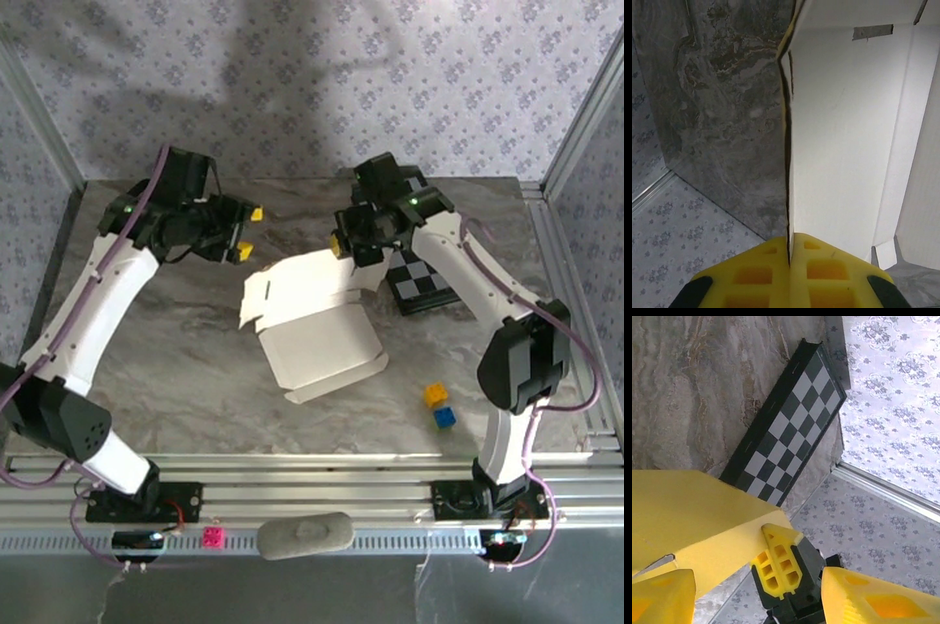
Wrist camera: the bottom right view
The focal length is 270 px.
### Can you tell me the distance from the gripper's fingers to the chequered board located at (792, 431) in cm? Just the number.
44.2

